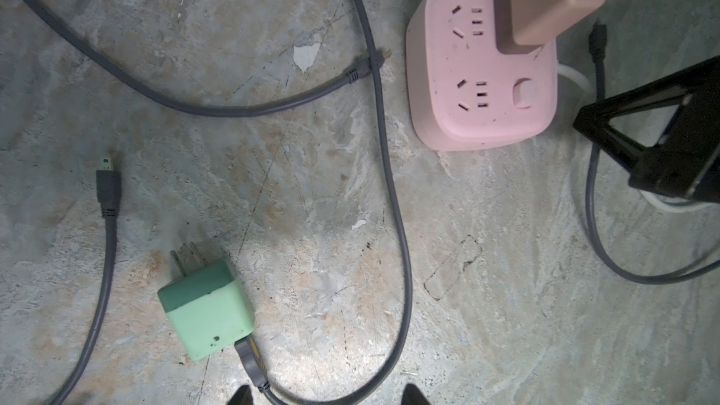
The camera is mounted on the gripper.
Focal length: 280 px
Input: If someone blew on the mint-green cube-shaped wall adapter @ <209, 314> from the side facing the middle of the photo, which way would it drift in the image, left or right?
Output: left
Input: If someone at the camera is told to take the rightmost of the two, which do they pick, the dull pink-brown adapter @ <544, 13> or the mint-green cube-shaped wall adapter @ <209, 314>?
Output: the dull pink-brown adapter
